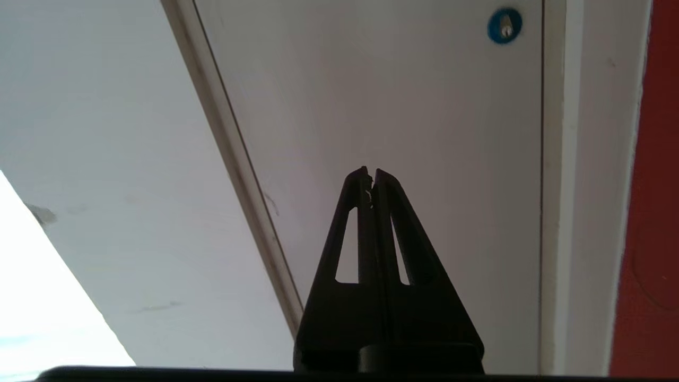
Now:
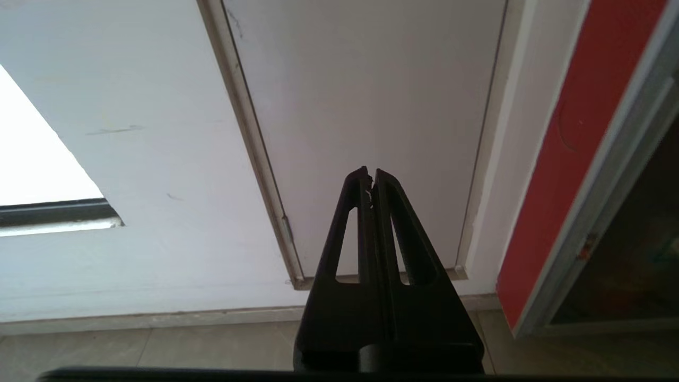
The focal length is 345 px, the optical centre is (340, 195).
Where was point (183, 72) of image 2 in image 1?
[222, 251]
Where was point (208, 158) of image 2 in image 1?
[246, 329]
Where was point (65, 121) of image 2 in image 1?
[110, 302]
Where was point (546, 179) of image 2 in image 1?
[635, 335]
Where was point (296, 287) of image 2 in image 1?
out of view
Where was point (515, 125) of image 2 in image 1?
[579, 274]
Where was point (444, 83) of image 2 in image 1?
[489, 236]
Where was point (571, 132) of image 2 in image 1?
[654, 286]
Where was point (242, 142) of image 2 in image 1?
[281, 311]
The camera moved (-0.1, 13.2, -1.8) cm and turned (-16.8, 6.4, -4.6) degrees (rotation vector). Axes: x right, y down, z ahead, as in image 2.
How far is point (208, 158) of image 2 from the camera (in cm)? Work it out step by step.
Match in image 1: (246, 329)
Lens distortion: small
Without the rotation = (246, 329) rotated by (16.8, -6.4, 4.6) degrees = (204, 215)
Disparity in y = 215 - 158 = 57 px
Pixels from centre = 215 - 195 = 20 px
Depth = (focal length × move down - pixels from centre × move ahead) / disparity = (345 × 13.2 - 20 × (-1.8)) / 57 = (4554 - (-36)) / 57 = 4590 / 57 = 80.5 cm
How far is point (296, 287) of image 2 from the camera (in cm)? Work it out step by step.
Match in image 1: out of view, so can't triangulate
Depth by eye ≈ 113.7 cm
